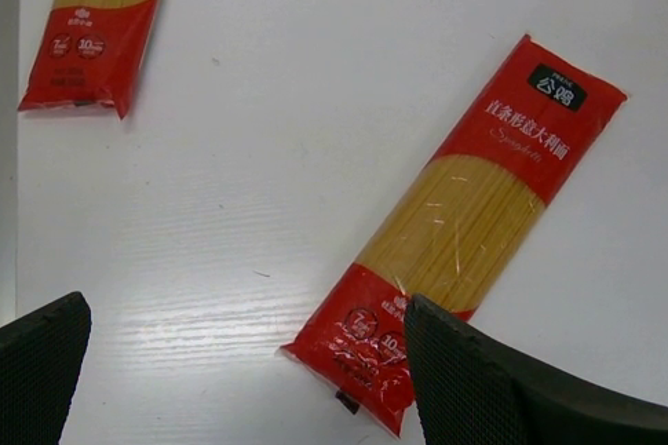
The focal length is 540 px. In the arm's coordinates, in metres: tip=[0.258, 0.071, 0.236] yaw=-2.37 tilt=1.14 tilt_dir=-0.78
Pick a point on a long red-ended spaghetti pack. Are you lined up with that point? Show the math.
Long red-ended spaghetti pack: at (452, 233)
Spot straight below the gripper: (268, 351)
Error right in the image ≈ 0.121 m
Error up in the image ≈ 0.075 m
Image right, in the arm's axes = (cos(yaw), sin(yaw)) = (cos(-2.37), sin(-2.37)) = (-0.717, -0.697)
Image up, in the arm's axes = (-sin(yaw), cos(yaw)) = (0.697, -0.717)
Move = error right * image right + error up * image up = 0.121 * (-0.717, -0.697) + 0.075 * (0.697, -0.717) = (-0.034, -0.138) m
Target = tip + move = (0.258, 0.071) + (-0.034, -0.138) = (0.224, -0.067) m
Length of the move = sqrt((-0.034)^2 + (-0.138)^2) = 0.142 m
Lined up (within 0.02 m)? 0.142 >= 0.02, so no
